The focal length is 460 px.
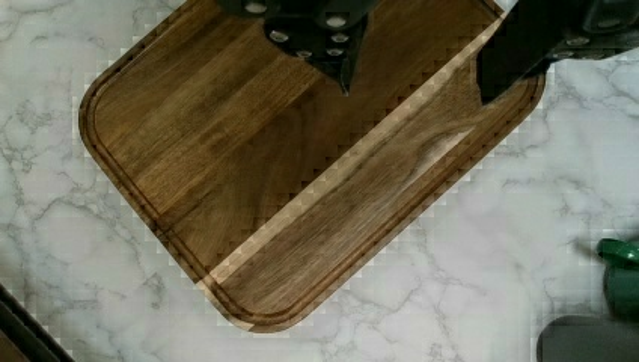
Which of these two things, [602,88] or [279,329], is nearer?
[279,329]

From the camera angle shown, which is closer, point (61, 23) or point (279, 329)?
point (279, 329)

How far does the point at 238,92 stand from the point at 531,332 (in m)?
0.355

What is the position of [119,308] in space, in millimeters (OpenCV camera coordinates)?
(-197, 126, 446)

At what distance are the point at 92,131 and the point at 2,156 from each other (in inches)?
3.96

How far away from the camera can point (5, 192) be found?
0.466 meters

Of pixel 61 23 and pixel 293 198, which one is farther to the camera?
pixel 61 23

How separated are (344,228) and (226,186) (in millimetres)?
119

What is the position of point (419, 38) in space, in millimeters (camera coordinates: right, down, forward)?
(91, -134, 453)

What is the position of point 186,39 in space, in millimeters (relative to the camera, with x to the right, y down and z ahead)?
(-140, -137, 467)

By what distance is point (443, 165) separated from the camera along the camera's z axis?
1.437 ft

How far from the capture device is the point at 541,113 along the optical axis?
454 mm

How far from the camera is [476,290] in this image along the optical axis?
1.422 feet

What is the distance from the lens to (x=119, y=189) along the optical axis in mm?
448

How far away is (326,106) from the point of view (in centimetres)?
45.0

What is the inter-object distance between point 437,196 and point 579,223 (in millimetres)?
136

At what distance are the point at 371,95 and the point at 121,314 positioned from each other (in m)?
0.318

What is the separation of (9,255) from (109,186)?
118 millimetres

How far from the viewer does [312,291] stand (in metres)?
0.426

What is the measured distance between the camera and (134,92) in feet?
1.511

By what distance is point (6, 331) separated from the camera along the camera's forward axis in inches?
14.42
